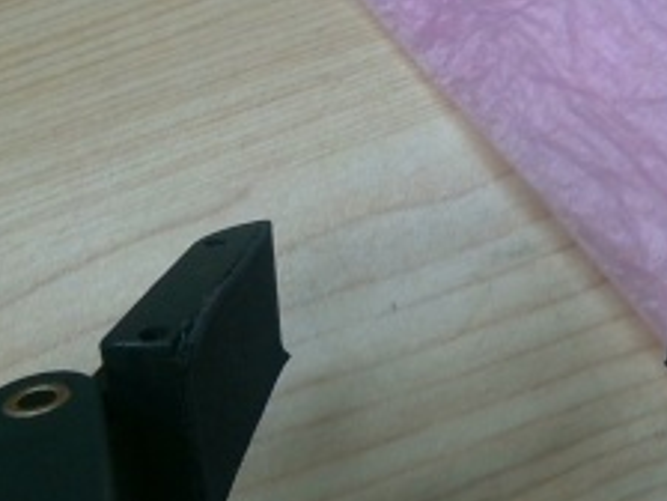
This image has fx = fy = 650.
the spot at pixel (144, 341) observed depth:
7.3 cm
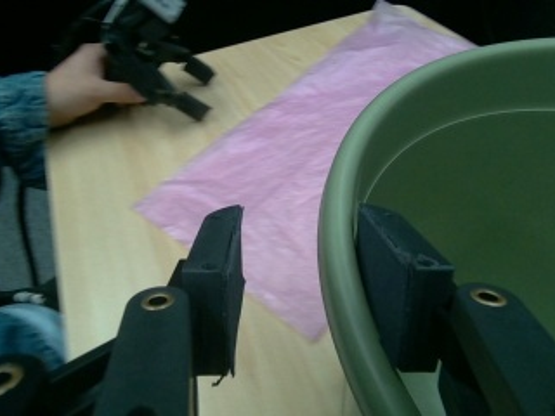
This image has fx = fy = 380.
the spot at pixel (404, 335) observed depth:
7.2 cm
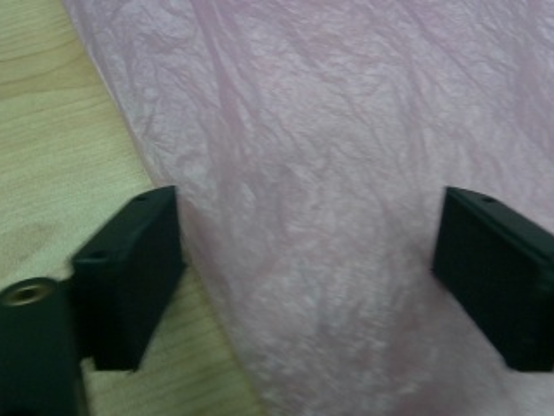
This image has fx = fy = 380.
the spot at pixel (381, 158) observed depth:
11.5 cm
